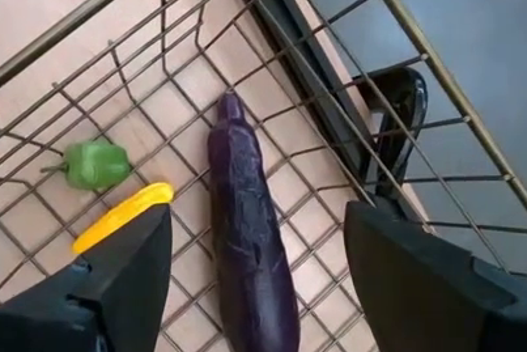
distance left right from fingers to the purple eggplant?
right by 1.1 cm

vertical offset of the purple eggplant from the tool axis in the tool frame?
down by 7.7 cm

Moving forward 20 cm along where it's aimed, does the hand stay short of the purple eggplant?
nope

